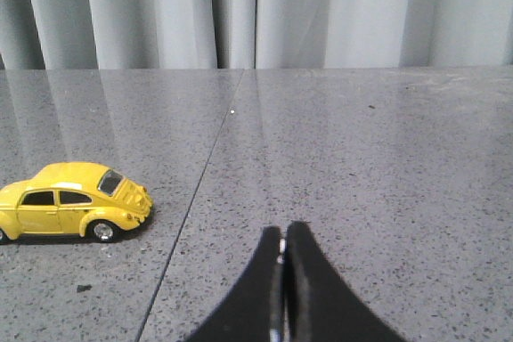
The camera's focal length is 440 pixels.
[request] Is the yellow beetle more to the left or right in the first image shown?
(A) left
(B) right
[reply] A
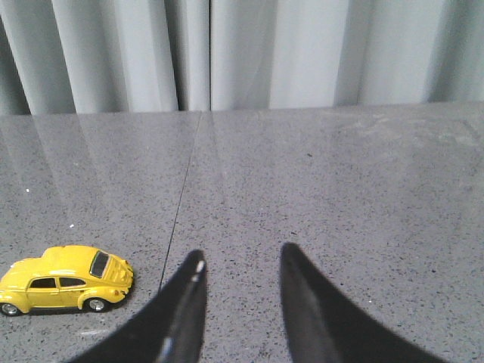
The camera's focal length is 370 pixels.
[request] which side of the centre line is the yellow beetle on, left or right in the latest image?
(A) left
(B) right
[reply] A
